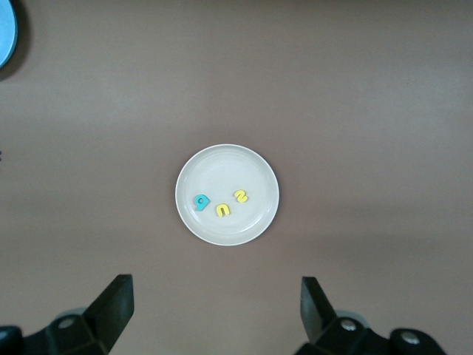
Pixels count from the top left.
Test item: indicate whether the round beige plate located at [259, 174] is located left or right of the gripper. right
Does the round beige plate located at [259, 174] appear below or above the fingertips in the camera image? above
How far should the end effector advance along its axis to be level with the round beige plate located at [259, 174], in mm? 394
